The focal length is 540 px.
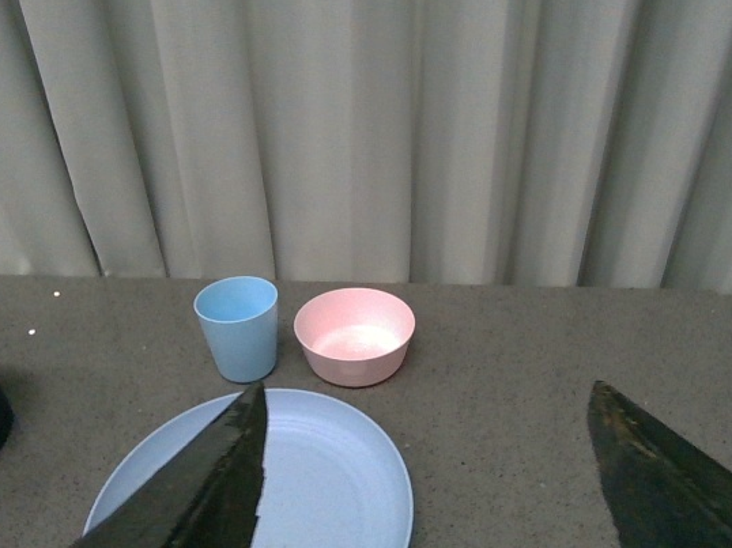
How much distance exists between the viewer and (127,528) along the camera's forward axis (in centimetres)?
6.5

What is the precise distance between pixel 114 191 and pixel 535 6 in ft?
1.65

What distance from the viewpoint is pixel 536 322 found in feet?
2.00

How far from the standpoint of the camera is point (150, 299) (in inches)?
25.87

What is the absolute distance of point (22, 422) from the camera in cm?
49.1

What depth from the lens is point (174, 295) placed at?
0.67m

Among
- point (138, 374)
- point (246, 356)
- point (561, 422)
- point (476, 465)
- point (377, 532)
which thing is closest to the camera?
point (377, 532)

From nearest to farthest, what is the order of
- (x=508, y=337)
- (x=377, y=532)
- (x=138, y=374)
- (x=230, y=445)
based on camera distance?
(x=230, y=445)
(x=377, y=532)
(x=138, y=374)
(x=508, y=337)

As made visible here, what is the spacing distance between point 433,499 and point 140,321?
38.9 centimetres

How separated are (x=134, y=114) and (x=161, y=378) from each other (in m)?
0.30

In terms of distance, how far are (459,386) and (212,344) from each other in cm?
23.5

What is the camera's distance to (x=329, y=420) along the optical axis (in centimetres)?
46.2

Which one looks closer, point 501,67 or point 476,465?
point 476,465

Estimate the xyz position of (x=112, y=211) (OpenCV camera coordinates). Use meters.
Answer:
(-0.299, -0.074, 0.640)

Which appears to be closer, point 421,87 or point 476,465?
point 476,465

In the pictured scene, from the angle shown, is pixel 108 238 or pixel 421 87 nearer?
pixel 421 87

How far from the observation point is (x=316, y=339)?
1.865 feet

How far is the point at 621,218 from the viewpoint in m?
0.66

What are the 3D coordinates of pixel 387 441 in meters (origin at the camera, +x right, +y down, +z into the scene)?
(0.016, 0.131, 0.422)

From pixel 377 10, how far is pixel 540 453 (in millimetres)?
439

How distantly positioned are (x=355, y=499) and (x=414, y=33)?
454mm

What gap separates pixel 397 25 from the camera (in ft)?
1.79

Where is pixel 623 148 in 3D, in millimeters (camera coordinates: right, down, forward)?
(300, -146, 623)
